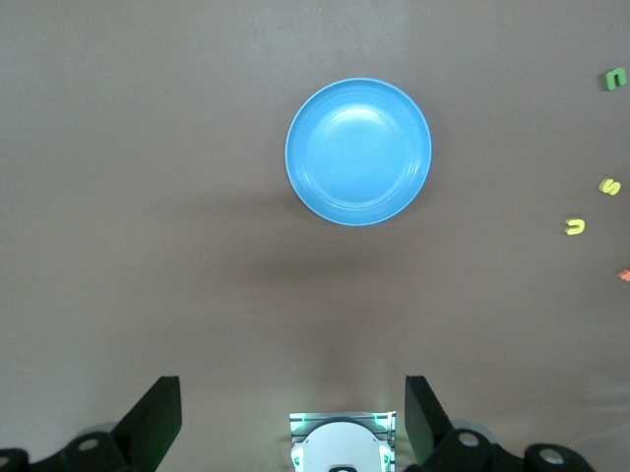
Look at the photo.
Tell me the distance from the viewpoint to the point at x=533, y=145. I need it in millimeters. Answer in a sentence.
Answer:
It's roughly 532 mm from the lens.
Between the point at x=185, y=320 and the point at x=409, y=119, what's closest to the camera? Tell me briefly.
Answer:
Closer: the point at x=409, y=119
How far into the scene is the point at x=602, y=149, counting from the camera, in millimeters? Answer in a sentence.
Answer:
That's 536 mm.
